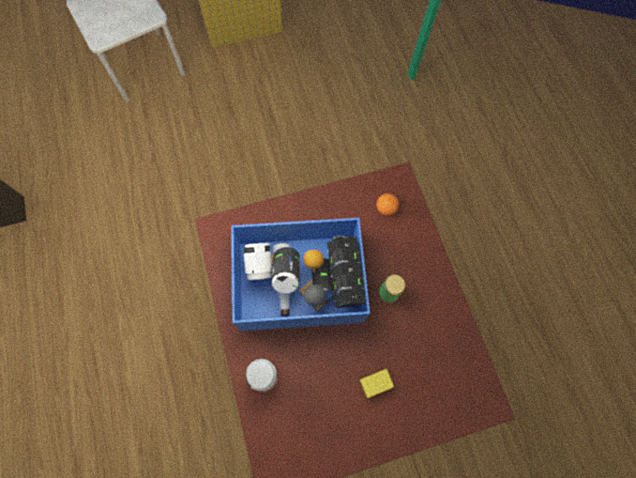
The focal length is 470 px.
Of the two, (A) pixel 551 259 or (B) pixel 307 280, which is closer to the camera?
(B) pixel 307 280

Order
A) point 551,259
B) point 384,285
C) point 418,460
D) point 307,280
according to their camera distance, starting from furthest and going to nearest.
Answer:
point 551,259 > point 418,460 > point 307,280 > point 384,285

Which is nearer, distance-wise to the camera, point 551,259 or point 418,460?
point 418,460

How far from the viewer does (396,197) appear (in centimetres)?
162.7

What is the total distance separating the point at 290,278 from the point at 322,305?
0.667 ft

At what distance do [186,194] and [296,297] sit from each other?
54.09 inches

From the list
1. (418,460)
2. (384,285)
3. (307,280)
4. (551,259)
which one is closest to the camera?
(384,285)

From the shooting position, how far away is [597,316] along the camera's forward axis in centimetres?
249.0

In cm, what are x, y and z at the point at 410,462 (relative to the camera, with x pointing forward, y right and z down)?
(224.3, 43.7, 105.5)

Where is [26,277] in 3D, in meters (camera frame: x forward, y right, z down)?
(2.486, -1.556, 0.206)

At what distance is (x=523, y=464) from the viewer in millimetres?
2253

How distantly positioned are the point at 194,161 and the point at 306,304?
1526 mm

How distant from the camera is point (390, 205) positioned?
160.1 cm

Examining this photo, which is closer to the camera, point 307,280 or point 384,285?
point 384,285

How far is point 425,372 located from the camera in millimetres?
1491

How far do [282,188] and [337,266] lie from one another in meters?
1.361

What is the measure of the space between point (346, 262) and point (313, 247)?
0.239 metres

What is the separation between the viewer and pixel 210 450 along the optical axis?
2239 mm

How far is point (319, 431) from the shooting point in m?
1.429

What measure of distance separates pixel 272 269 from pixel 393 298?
395mm

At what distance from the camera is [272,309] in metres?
1.541

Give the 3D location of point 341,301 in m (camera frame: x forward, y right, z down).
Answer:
(1.377, 0.070, 0.184)

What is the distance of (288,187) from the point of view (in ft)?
8.829
